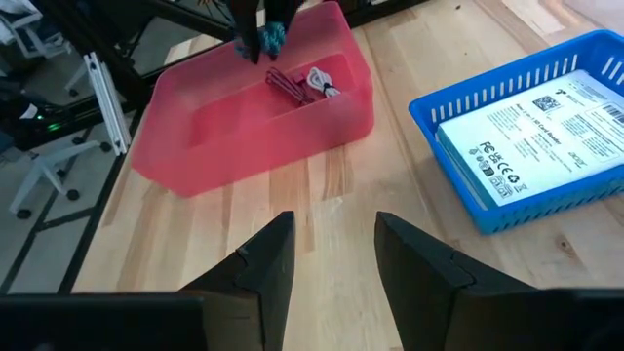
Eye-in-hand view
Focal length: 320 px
how far between pixel column 468, row 107 and pixel column 609, row 283
Report lengths in centimetres. Reply in plain English.
Answer:
It comes to 14.6 centimeters.
Depth estimate for pixel column 122, row 166, please. Report lengths in centimetres. Reply in plain English.
Answer:
Close to 44.4 centimeters.
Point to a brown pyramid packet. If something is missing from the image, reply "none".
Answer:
none
The white printed packet seen at column 541, row 127 nearer to the lens than pixel column 315, row 75? Write 1 for yes and 0 for no. If something is missing from the image, reply "none".
Answer:
1
